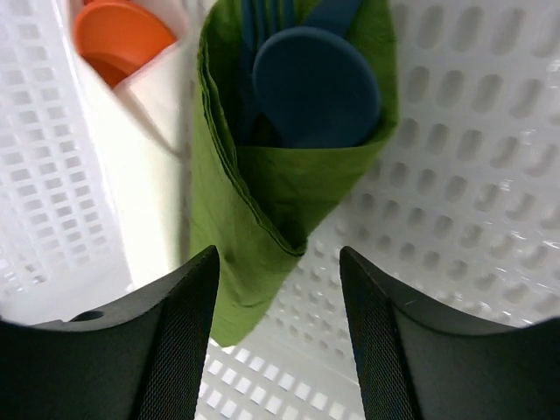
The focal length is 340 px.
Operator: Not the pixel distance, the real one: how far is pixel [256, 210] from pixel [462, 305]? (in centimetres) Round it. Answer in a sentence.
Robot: In the real scene, pixel [256, 210] and pixel [462, 305] are separated by 10 centimetres, point to point.
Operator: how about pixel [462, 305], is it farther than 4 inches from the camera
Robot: Yes.
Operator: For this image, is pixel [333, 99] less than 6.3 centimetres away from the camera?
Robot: No.
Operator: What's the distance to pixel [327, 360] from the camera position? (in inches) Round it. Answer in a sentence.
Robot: From the viewpoint of this photo, pixel [327, 360] is 9 inches away.
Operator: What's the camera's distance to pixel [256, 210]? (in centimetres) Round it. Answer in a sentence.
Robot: Relative to the camera, pixel [256, 210] sits at a depth of 13 centimetres.
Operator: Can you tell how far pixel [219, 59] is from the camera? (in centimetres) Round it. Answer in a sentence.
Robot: Pixel [219, 59] is at a depth of 13 centimetres.
